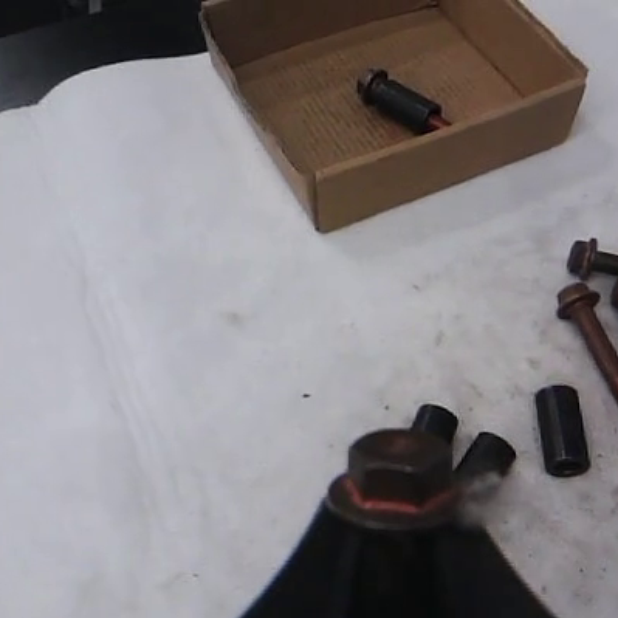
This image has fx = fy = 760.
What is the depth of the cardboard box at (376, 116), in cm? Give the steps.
Real size ≈ 16.9 cm
Endpoints: (248, 116), (575, 116)
Size in pixels = 575 - 248 = 327 px
Distance = focal length × real size / size in pixels = 760 × 16.9 / 327 = 39.3 cm
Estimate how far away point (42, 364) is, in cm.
33.9
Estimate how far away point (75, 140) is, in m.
0.421
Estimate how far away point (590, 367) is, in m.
0.339
